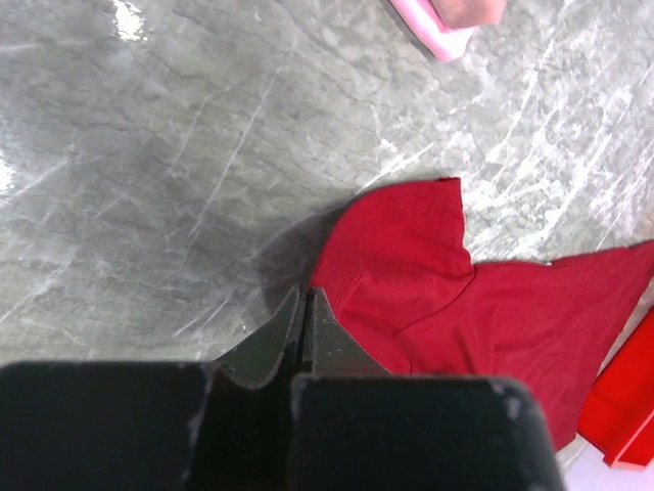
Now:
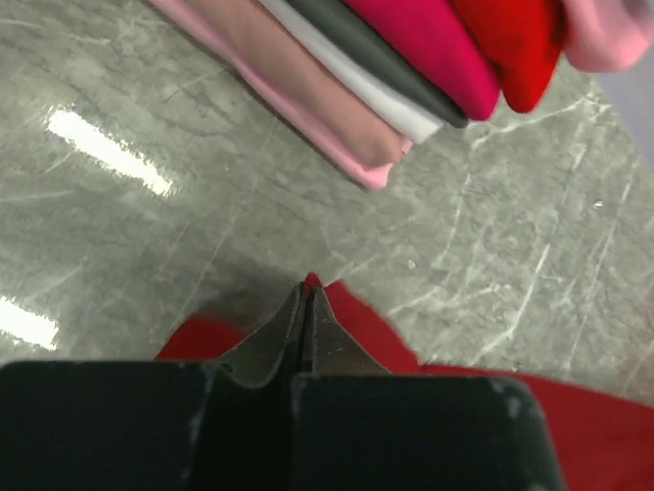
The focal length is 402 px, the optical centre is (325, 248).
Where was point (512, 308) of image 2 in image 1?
[555, 206]
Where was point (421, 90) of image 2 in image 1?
out of view
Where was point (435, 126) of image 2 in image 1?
out of view
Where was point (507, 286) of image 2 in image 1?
[556, 183]
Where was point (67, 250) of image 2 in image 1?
[44, 135]
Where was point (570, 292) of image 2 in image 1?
[614, 188]
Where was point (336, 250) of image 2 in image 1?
[386, 137]
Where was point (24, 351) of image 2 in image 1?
[10, 266]
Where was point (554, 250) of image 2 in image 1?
[613, 141]
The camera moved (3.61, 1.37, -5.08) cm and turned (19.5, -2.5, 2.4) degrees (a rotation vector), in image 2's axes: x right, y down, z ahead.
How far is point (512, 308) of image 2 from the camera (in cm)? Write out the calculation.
Same point in image 1: (555, 206)
Lens distortion: small
Without the rotation = (555, 206) rotated by (-19.5, 2.5, -2.4) degrees = (585, 335)
Disparity in x = 585 - 512 = 73 px
Pixels from centre = 585 - 325 = 260 px
Depth = (focal length * move right - pixels from centre * move ahead) / disparity = (402 * 3.61 - 260 * (-5.08)) / 73 = (1451.22 - (-1320.8)) / 73 = 2772.02 / 73 = 38.0 cm
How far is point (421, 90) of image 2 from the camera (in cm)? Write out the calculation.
Same point in image 1: out of view, so can't triangulate
Depth by eye: about 20.7 cm
